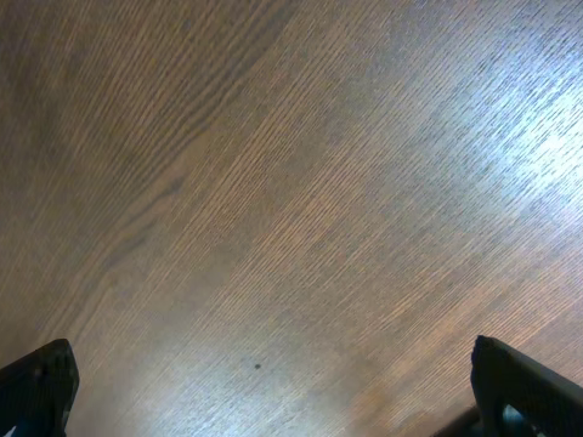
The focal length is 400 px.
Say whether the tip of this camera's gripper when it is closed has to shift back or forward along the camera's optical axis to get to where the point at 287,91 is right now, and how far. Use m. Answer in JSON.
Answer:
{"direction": "forward", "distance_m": 0.142}

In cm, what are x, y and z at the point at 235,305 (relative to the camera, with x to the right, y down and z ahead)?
(-4.4, 6.7, 30.0)

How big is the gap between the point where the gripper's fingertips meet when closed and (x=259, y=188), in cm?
17.7

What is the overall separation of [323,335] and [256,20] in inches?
9.04

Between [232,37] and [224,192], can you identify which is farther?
[224,192]

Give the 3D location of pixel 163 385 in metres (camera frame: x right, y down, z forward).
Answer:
(-0.111, 0.145, 0.334)

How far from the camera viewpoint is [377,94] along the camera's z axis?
239 millimetres

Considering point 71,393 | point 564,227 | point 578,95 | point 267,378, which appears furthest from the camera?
point 267,378

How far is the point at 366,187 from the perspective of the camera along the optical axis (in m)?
0.264

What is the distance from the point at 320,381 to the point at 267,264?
123 mm

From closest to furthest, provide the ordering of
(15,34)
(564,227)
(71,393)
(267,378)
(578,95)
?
1. (71,393)
2. (15,34)
3. (578,95)
4. (564,227)
5. (267,378)

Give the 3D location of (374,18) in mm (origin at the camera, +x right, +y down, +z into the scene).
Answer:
(46, -112, 222)

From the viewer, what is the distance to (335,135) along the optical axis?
24.9 centimetres

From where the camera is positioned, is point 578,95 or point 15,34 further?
point 578,95

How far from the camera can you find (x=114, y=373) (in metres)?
0.327

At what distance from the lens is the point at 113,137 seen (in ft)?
0.803

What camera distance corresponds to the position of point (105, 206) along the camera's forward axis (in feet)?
0.867

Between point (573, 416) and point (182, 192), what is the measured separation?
23.4 centimetres

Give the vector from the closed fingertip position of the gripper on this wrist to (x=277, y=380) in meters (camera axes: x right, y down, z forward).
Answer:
(-0.006, 0.103, 0.238)

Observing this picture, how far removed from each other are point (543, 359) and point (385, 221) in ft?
0.612

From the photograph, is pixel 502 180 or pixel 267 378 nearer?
pixel 502 180

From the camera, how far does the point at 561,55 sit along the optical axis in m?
0.234

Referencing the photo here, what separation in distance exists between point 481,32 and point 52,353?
25.4 centimetres

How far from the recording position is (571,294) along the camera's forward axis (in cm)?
30.3

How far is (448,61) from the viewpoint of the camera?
0.764 ft

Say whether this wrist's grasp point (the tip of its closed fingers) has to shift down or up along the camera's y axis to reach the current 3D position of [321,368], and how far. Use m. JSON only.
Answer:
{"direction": "down", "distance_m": 0.090}

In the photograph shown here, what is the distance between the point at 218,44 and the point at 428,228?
0.182 m
